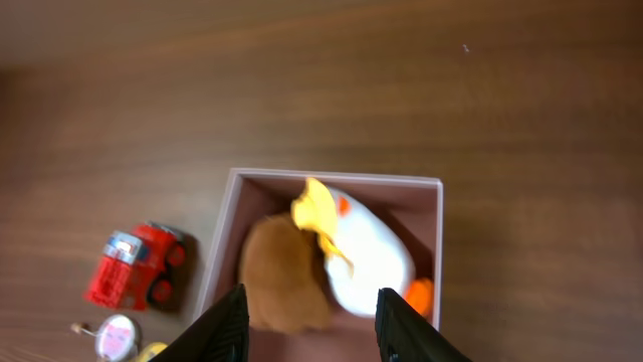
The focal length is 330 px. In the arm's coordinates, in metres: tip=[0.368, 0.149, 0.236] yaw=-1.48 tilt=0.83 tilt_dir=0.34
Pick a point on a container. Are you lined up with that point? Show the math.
Container: at (403, 197)
Where the gripper would land if lowered vertically: (384, 305)
Offset right in the image ≈ 0.026 m
Offset up in the image ≈ 0.092 m
Image right, in the arm's axes = (cos(yaw), sin(yaw)) = (cos(-1.48), sin(-1.48)) = (0.091, -0.996)
Image up, in the arm's axes = (-sin(yaw), cos(yaw)) = (0.996, 0.091)
Move = offset right * image right + offset up * image up = 0.026 * (0.091, -0.996) + 0.092 * (0.996, 0.091) = (0.094, -0.018) m
New position = tip + move = (0.368, 0.149) + (0.094, -0.018) = (0.462, 0.131) m
Distance to move = sqrt(0.094^2 + (-0.018)^2) = 0.096 m
Lined up (within 0.02 m)? 0.096 >= 0.02, so no
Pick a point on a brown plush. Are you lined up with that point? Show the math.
Brown plush: at (282, 264)
Where the gripper would land if lowered vertically: (384, 305)
Offset right in the image ≈ -0.079 m
Offset up in the image ≈ 0.032 m
Image right, in the arm's axes = (cos(yaw), sin(yaw)) = (cos(-1.48), sin(-1.48)) = (0.091, -0.996)
Image up, in the arm's axes = (-sin(yaw), cos(yaw)) = (0.996, 0.091)
Move = offset right * image right + offset up * image up = -0.079 * (0.091, -0.996) + 0.032 * (0.996, 0.091) = (0.025, 0.082) m
New position = tip + move = (0.368, 0.149) + (0.025, 0.082) = (0.393, 0.231) m
Distance to move = sqrt(0.025^2 + 0.082^2) = 0.086 m
Lined up (within 0.02 m)? 0.086 >= 0.02, so no
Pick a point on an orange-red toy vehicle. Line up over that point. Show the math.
Orange-red toy vehicle: at (144, 252)
Where the gripper would land if lowered vertically: (384, 305)
Offset right in the image ≈ -0.250 m
Offset up in the image ≈ 0.051 m
Image right, in the arm's axes = (cos(yaw), sin(yaw)) = (cos(-1.48), sin(-1.48)) = (0.091, -0.996)
Image up, in the arm's axes = (-sin(yaw), cos(yaw)) = (0.996, 0.091)
Move = offset right * image right + offset up * image up = -0.250 * (0.091, -0.996) + 0.051 * (0.996, 0.091) = (0.028, 0.254) m
New position = tip + move = (0.368, 0.149) + (0.028, 0.254) = (0.396, 0.403) m
Distance to move = sqrt(0.028^2 + 0.254^2) = 0.256 m
Lined up to begin with (within 0.02 m)? 0.256 >= 0.02, so no
